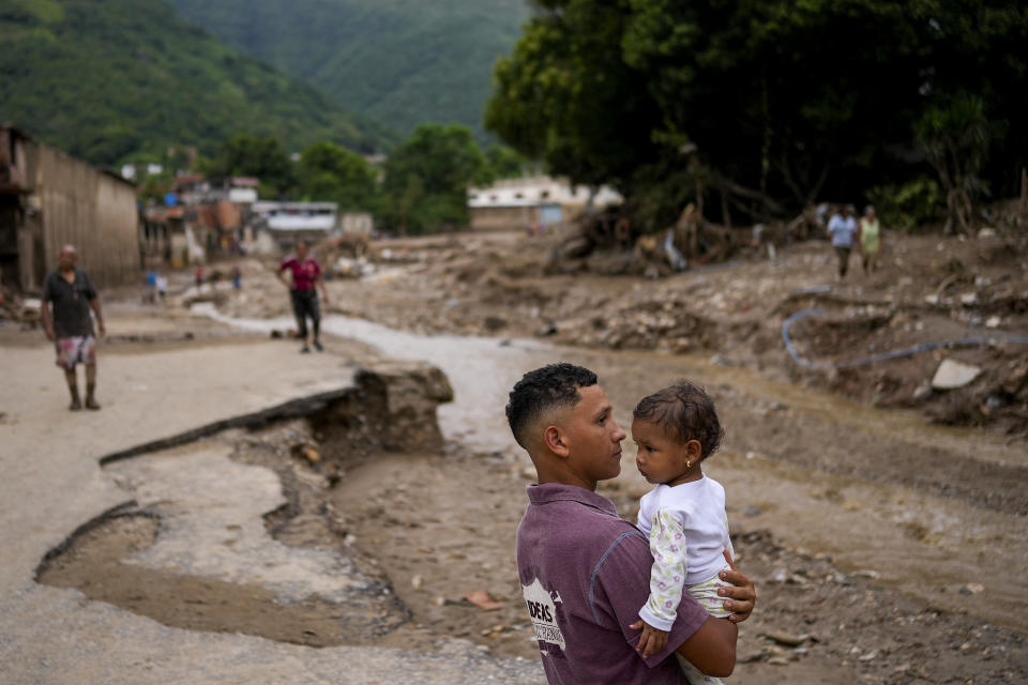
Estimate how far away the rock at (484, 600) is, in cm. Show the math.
Endpoints: (471, 592), (499, 608)
Real size ≈ 20.3 cm
Size in pixels = √((499 - 471)² + (608 - 592)²) = 32 px
Focal length ≈ 830 px
Distance = focal length × real size / size in pixels = 830 × 20.3 / 32 = 526.5 cm
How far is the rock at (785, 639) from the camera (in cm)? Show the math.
Endpoints: (759, 635), (810, 640)
Real size ≈ 29.4 cm
Size in pixels = √((810 - 759)² + (640 - 635)²) = 51 px
Distance = focal length × real size / size in pixels = 830 × 29.4 / 51 = 478.5 cm
